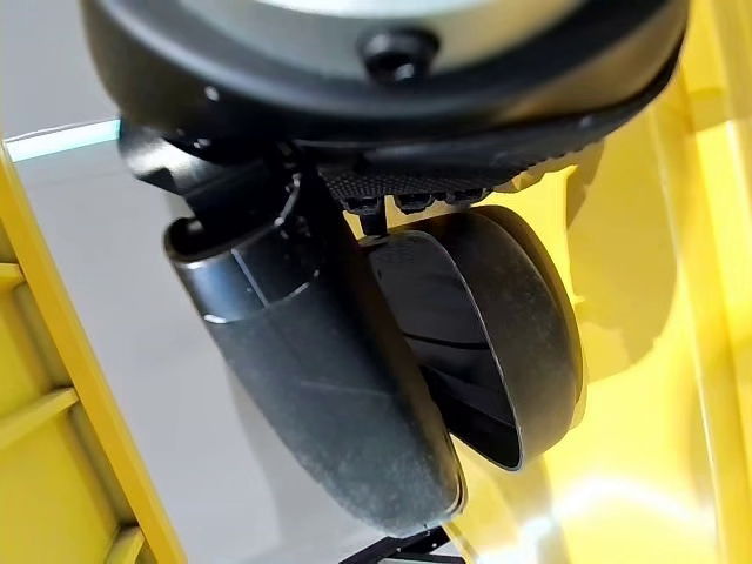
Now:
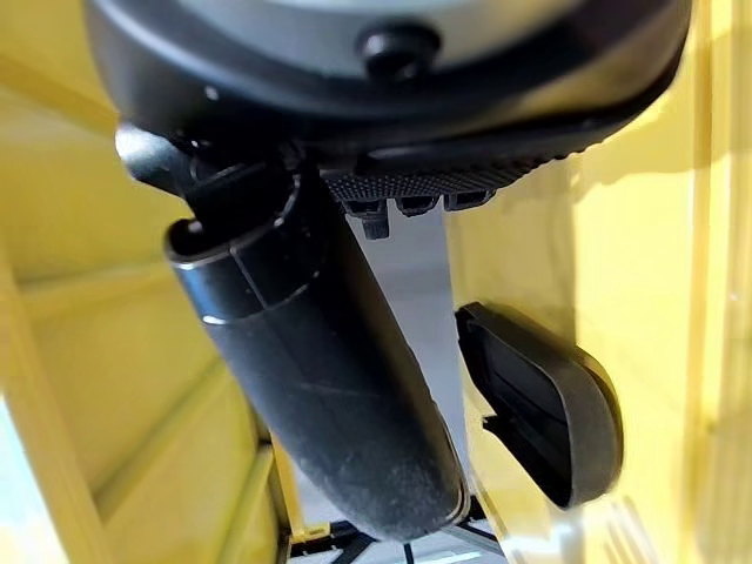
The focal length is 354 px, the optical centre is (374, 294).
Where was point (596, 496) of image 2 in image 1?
[554, 437]
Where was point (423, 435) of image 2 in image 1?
on the gripper
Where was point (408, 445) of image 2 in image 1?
on the gripper
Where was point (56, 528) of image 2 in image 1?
out of view
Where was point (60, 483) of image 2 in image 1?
out of view
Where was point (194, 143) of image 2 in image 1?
on the gripper
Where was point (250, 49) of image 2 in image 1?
on the gripper
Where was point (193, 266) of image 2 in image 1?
on the gripper
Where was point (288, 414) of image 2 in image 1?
on the gripper
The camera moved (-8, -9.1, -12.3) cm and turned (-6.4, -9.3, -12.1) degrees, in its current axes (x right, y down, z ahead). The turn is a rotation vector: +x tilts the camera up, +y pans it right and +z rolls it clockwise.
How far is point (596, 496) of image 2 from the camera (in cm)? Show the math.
Same point in image 1: (554, 437)
Lens distortion: small
With the camera's turn undone = (554, 437) rotated by (6.4, 9.3, 12.1) degrees = (589, 446)
Shift in y = 446 - 496 = -50 px
Pixels from centre = 446 - 294 = 152 px
Depth = (focal length × move down - pixels from centre × move ahead) / shift = (354 × (-9.1) - 152 × (-12.3)) / (-50) = (-3221.4 - (-1869.6)) / (-50) = -1351.8 / (-50) = 27.0 cm
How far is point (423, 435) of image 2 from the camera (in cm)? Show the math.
Same point in image 1: it moves with the camera, so can't triangulate
Estimated depth ≈ 7.3 cm
